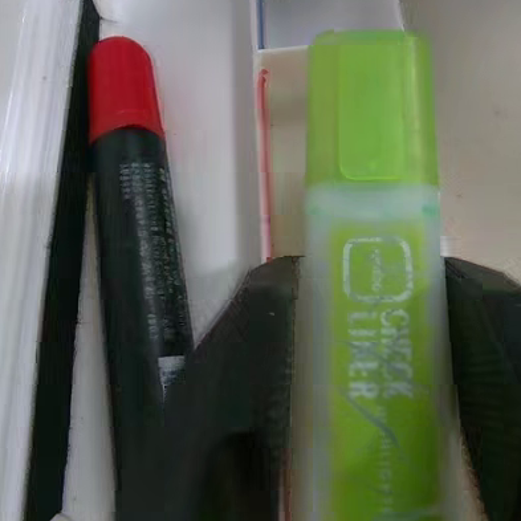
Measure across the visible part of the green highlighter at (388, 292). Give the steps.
Real size ~ 2.4 cm
Endpoints: (302, 292), (444, 292)
Size in the image = 444 - 302 = 142 px
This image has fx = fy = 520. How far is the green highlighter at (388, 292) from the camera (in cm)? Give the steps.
Distance = focal length * real size / size in the image = 520 * 2.4 / 142 = 8.8 cm
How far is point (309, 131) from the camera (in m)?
0.101
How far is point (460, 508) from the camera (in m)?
0.079
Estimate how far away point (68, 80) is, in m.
0.125
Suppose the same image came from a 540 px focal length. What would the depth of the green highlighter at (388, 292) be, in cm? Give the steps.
Distance = focal length * real size / size in the image = 540 * 2.4 / 142 = 9.1 cm
